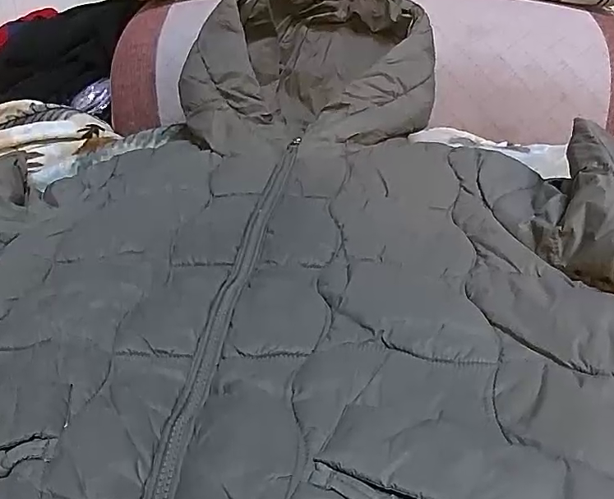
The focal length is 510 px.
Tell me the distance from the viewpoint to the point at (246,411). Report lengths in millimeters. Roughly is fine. 221 mm.
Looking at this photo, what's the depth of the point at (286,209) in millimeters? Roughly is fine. 408 mm.
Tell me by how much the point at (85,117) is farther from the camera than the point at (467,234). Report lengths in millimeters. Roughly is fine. 351 mm.
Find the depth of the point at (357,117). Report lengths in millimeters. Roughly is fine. 511 mm.
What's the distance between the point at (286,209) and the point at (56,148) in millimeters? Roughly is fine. 436 mm.
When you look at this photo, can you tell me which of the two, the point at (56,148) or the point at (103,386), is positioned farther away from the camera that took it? The point at (56,148).
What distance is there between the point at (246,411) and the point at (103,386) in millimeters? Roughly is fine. 79 mm.
